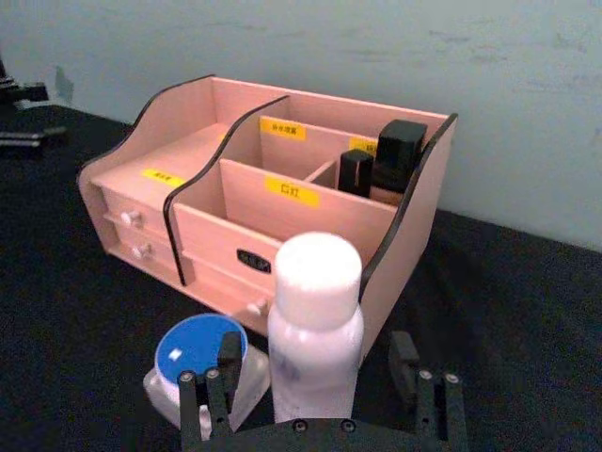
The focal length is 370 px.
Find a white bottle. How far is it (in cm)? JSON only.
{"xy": [314, 319], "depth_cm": 14.3}
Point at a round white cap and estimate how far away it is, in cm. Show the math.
Location: (318, 264)
Endpoints: (318, 232), (318, 329)
Apparent span = 329 − 232 = 97 px
Real span ≈ 3.9 cm
Distance from the camera = focal length × real span ÷ apparent span = 370 × 3.9 ÷ 97 = 14.9 cm
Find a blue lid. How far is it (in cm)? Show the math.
Location: (189, 347)
Endpoints: (155, 362), (240, 326)
Apparent span = √((240 − 155)² + (362 − 326)²) = 92 px
Real span ≈ 5.3 cm
Distance from the camera = focal length × real span ÷ apparent span = 370 × 5.3 ÷ 92 = 21.3 cm
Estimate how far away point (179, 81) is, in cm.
57.7
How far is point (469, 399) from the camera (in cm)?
24.7
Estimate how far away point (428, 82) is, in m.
0.391
